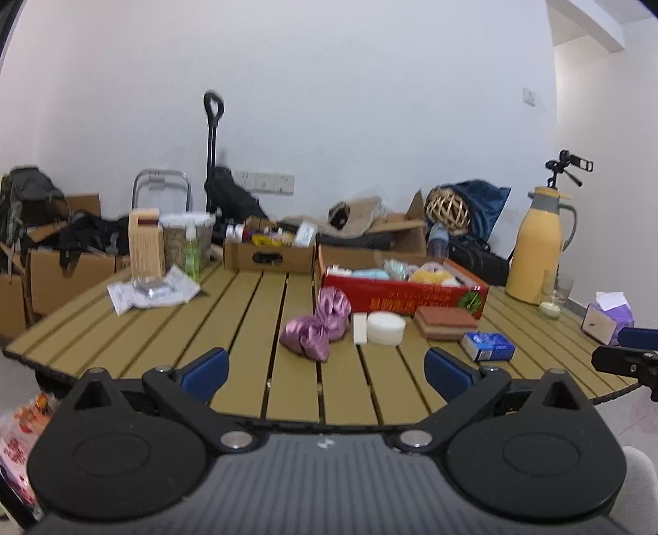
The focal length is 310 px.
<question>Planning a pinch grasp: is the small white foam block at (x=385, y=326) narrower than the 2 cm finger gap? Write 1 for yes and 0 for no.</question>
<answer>0</answer>
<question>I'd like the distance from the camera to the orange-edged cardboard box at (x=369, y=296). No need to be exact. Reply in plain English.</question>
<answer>Roughly 53 cm.</answer>
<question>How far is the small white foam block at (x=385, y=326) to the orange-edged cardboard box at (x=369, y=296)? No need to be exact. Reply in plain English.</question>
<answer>approx 10 cm</answer>
